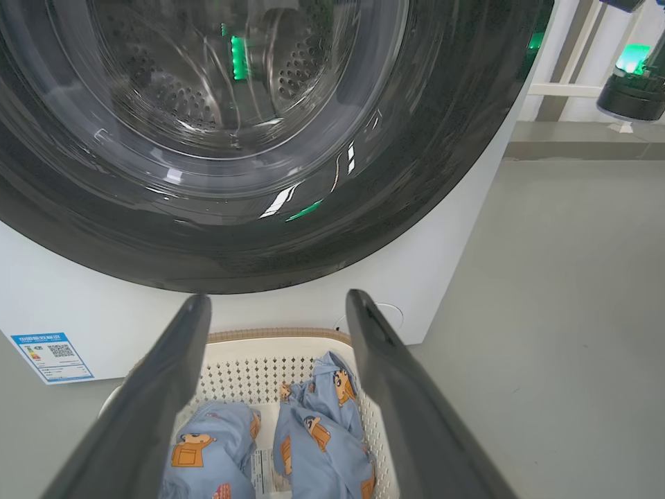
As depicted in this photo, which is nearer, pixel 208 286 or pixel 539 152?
pixel 208 286

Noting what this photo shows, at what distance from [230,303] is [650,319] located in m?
0.778

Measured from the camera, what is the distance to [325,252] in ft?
1.093

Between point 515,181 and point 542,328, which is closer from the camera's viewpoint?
point 542,328

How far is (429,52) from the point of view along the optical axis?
260 millimetres

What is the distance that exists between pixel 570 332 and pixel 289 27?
67.2cm

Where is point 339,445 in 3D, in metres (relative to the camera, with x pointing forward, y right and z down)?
(0.347, 0.007, 0.197)

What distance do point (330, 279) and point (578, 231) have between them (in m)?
0.801

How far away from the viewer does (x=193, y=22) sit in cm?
26.6

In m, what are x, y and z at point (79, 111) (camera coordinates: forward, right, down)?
(0.253, -0.210, -0.116)

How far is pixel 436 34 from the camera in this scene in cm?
25.2

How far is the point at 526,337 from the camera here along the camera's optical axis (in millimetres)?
623

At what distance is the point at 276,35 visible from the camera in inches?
11.26

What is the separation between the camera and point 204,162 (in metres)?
0.317

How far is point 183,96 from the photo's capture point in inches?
11.66

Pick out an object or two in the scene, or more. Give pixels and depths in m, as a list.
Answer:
- blue energy sticker [52, 357]: 0.389 m
- black-rimmed door [192, 249]: 0.305 m
- basket [261, 346]: 0.417 m

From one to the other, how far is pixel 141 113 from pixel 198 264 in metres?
0.149

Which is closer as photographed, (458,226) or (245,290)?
(245,290)
